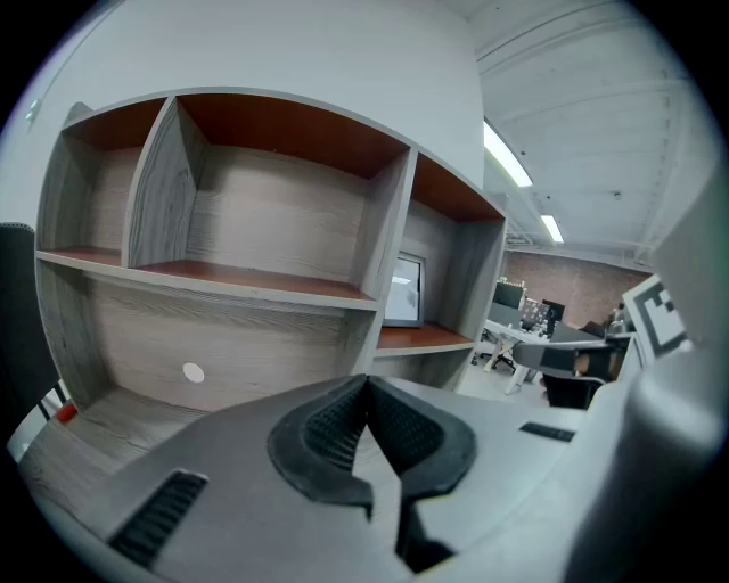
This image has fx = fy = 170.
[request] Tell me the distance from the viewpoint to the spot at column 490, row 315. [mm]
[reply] The z-distance from the camera to the spot at column 490, row 315 is 2023 mm.
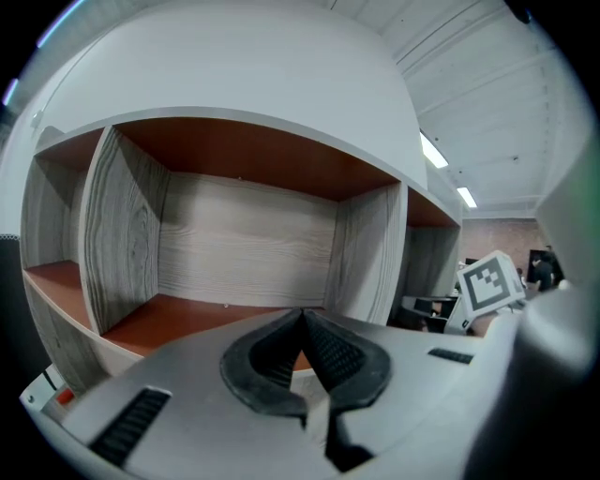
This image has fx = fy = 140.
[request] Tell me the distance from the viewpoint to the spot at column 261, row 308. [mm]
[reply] The z-distance from the camera to the spot at column 261, row 308 is 216 mm.
